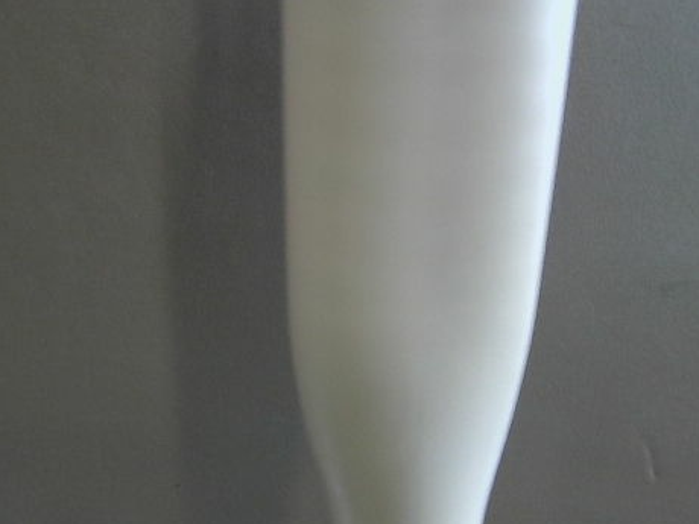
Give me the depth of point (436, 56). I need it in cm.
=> 13.7
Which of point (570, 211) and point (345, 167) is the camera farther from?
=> point (570, 211)
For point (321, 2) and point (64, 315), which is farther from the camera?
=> point (64, 315)
